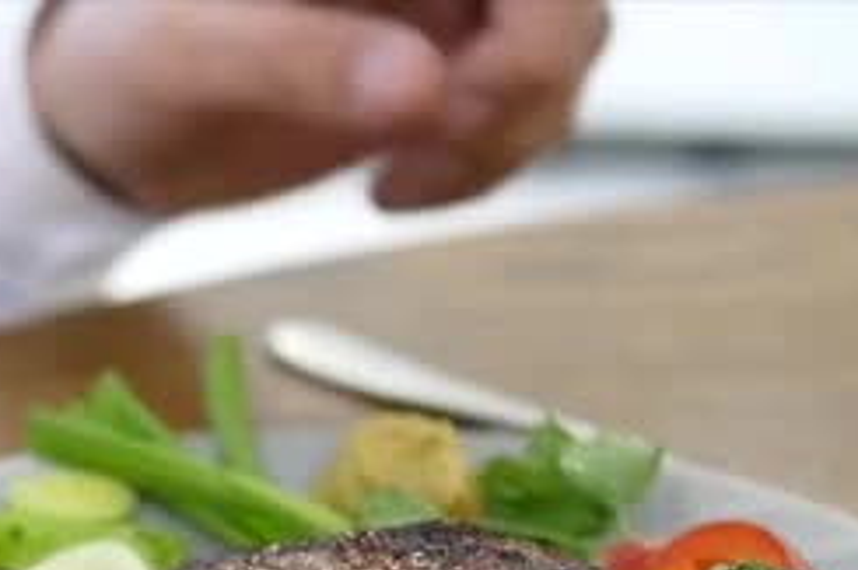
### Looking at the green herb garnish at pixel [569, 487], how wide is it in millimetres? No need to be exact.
39

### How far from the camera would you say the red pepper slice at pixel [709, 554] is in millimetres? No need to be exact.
758

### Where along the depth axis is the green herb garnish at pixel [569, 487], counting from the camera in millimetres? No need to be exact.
804

